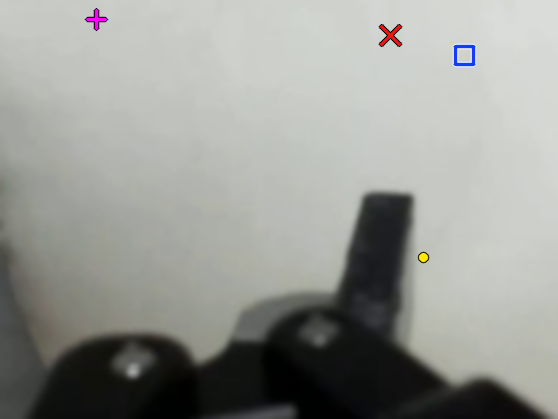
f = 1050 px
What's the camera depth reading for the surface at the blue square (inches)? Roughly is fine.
10

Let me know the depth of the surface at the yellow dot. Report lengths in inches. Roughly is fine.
10

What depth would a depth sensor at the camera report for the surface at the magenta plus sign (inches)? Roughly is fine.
11

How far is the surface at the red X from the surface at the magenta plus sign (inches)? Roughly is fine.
3

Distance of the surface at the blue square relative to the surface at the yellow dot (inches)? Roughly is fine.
2

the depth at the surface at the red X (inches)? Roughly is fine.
10

